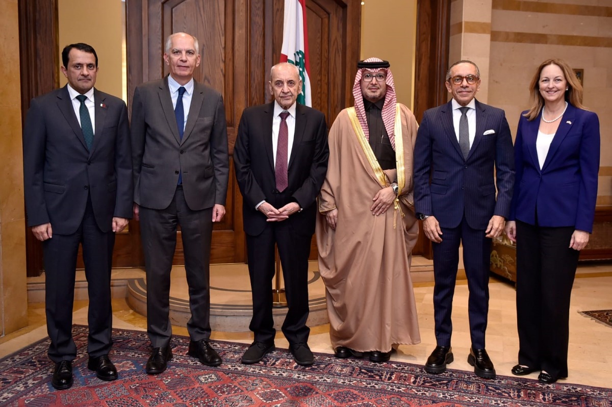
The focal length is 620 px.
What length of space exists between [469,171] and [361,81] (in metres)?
0.86

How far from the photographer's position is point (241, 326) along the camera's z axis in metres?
4.41

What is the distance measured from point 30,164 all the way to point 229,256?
2762mm

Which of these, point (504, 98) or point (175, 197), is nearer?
point (175, 197)

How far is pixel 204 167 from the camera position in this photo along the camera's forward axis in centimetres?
366

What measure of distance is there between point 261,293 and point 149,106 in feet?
4.27

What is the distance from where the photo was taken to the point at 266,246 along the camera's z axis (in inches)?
148

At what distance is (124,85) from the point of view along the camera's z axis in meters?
5.48

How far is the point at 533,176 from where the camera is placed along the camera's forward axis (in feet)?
11.6

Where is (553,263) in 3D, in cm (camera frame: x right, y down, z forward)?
(141, 34, 351)

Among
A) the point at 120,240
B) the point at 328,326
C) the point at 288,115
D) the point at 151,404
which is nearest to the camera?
the point at 151,404

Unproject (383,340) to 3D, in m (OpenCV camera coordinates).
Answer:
(0.48, 0.84, 3.78)

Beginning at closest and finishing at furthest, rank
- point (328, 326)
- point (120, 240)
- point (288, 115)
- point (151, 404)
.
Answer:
point (151, 404) < point (288, 115) < point (328, 326) < point (120, 240)

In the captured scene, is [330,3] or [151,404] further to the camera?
[330,3]

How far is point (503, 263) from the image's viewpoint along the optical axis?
19.5ft

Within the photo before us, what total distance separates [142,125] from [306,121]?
973 mm

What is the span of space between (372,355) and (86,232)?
1.87 m

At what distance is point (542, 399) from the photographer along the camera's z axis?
333 cm

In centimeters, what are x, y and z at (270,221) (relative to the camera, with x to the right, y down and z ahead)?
(-22, 11, 372)

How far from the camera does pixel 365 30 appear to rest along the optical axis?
19.4 feet

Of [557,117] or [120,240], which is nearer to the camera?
[557,117]

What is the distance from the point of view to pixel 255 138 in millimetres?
3717

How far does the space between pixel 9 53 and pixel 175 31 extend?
163cm
